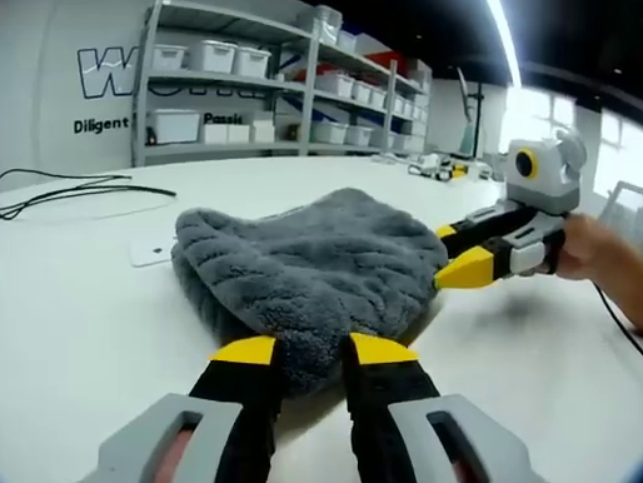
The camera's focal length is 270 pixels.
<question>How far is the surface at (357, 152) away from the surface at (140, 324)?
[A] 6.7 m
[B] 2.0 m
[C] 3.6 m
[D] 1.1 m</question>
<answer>[C] 3.6 m</answer>
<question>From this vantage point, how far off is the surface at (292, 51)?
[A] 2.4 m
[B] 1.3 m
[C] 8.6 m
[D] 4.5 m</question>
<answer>[A] 2.4 m</answer>
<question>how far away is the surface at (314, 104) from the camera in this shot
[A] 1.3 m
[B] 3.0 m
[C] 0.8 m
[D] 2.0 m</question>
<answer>[B] 3.0 m</answer>
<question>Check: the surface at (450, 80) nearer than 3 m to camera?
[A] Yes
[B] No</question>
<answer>[B] No</answer>
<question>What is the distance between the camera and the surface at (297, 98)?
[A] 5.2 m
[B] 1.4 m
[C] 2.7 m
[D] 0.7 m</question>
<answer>[C] 2.7 m</answer>
